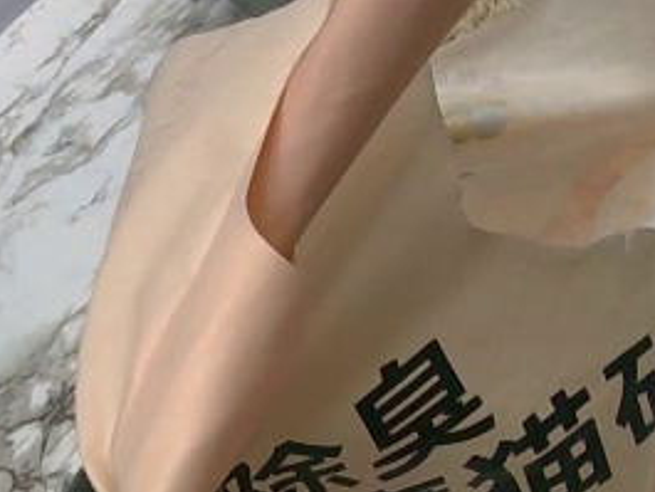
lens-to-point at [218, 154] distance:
11.4 centimeters
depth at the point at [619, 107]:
20.9 centimeters
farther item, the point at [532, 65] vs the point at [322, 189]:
The point at [532, 65]
